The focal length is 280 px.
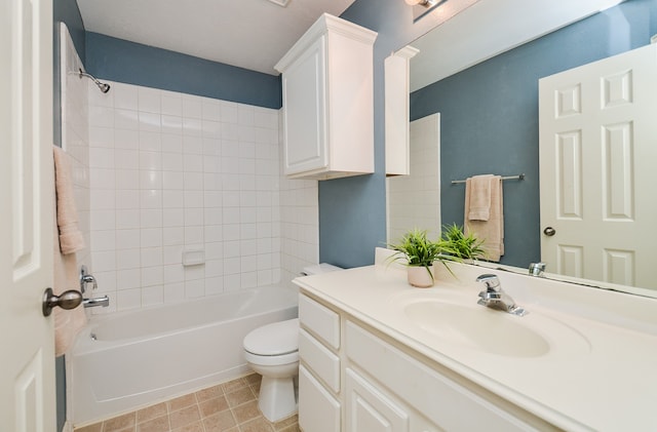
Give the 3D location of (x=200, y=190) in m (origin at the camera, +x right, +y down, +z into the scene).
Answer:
(-1.13, -0.23, 2.49)

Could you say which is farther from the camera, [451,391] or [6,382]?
[451,391]

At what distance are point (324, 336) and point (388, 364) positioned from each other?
34 centimetres

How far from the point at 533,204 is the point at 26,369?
147 cm

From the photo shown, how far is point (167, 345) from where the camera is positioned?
5.84 ft

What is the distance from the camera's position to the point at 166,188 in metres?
2.36

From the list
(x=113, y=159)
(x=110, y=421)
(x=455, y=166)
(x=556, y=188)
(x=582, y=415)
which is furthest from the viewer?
(x=113, y=159)

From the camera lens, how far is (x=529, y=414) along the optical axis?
525 mm

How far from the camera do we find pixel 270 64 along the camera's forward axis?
2.59 metres

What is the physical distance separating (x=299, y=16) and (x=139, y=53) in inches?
52.7

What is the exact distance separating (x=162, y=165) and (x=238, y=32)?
121 centimetres

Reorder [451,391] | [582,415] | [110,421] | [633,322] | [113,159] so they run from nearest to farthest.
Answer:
[582,415] → [451,391] → [633,322] → [110,421] → [113,159]

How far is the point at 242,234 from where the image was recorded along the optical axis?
2699 millimetres

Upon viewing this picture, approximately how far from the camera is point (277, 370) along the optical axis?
4.97 ft

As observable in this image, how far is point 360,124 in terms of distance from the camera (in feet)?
5.32

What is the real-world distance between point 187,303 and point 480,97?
8.32 feet

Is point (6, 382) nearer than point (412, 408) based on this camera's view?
Yes

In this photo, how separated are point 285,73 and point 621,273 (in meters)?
1.91

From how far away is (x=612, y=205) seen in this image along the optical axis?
2.76ft

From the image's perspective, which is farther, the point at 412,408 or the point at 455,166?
the point at 455,166

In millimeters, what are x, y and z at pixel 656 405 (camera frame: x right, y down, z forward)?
(565, 327, 487)

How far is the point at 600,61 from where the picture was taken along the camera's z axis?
855mm

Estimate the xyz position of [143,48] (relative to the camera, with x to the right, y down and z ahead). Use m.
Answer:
(-1.48, -1.34, 2.26)
